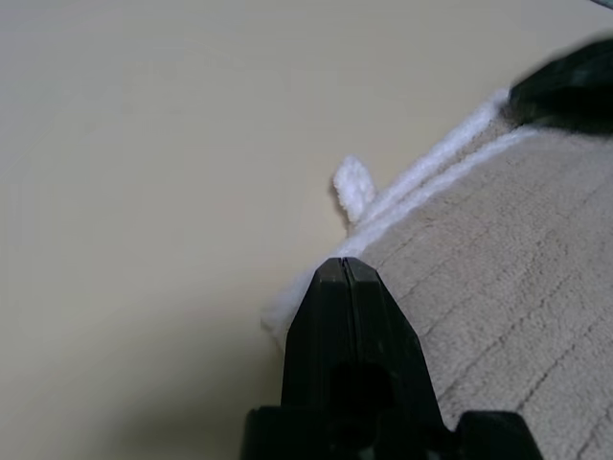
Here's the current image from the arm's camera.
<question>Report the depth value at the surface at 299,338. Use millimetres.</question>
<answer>The distance between the lens and the surface at 299,338 is 110 millimetres.</answer>
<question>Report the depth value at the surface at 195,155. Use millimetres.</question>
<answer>The distance between the lens and the surface at 195,155 is 194 millimetres.</answer>
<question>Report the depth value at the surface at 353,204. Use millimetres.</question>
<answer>The distance between the lens and the surface at 353,204 is 175 millimetres.</answer>
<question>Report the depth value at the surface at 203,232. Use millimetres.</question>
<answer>The distance between the lens and the surface at 203,232 is 164 millimetres.</answer>
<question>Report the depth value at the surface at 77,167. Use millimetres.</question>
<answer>The distance between the lens and the surface at 77,167 is 190 millimetres.</answer>
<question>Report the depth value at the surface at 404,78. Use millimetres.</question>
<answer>The distance between the lens and the surface at 404,78 is 237 millimetres.</answer>
